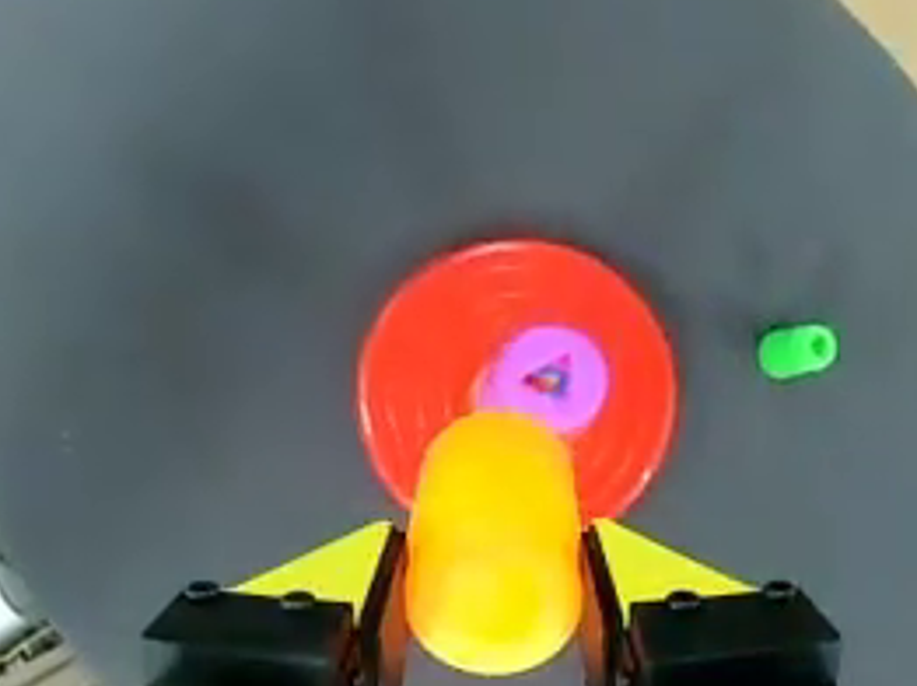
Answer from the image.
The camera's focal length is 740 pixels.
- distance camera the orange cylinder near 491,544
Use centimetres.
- 10.2 cm
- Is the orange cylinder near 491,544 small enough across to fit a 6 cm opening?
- Yep
